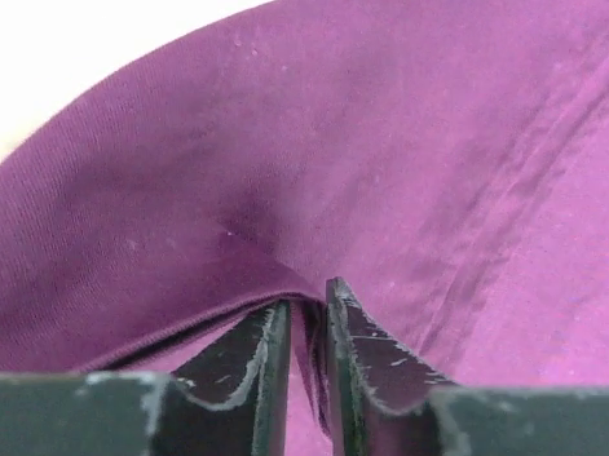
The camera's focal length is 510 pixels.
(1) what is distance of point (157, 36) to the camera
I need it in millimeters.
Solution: About 138 mm.
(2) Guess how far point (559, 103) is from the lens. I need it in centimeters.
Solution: About 18.0 cm.
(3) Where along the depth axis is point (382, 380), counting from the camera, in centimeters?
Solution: About 7.5 cm.
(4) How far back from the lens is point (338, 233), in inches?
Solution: About 6.5 in.
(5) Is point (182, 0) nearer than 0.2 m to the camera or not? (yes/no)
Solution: Yes.
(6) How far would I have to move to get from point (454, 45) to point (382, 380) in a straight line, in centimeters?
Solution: About 12.0 cm.
